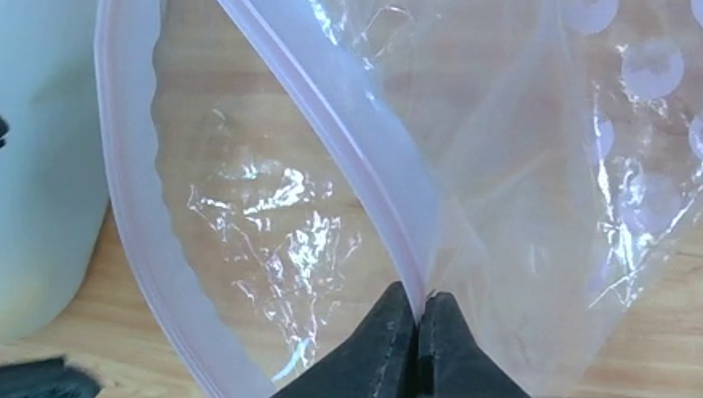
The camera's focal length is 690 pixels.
**Question:** Estimate the camera's range to the spot at (69, 331). Roughly is fine. Tell me briefly.
**Answer:** The depth of the spot at (69, 331) is 447 millimetres.

**Question:** Can you tell how far the spot at (333, 325) is from the camera? Roughly is fine. Tell me briefly.
**Answer:** The spot at (333, 325) sits 381 millimetres from the camera.

**Question:** Camera-to-spot at (26, 350) range? Roughly is fine. Answer in a sentence.
**Answer:** The picture puts the spot at (26, 350) at a depth of 459 millimetres.

**Question:** Given 200 millimetres, is the spot at (256, 160) nearer the camera than that? True or false?
**Answer:** False

**Question:** Where along the depth axis is the spot at (305, 165), counting from the camera? Roughly is fine. Answer in a sentence.
**Answer:** Seen from the camera, the spot at (305, 165) lies at a depth of 395 millimetres.

**Question:** Roughly how far is the spot at (305, 165) from the spot at (210, 42) in the actual scene? Roughly is fine. Answer in a sentence.
**Answer:** A string stretched from the spot at (305, 165) to the spot at (210, 42) would measure 95 millimetres.

**Question:** Depth reading at the spot at (699, 112)? Roughly is fine. Answer in a sentence.
**Answer:** Measured from the camera, the spot at (699, 112) is 313 millimetres away.

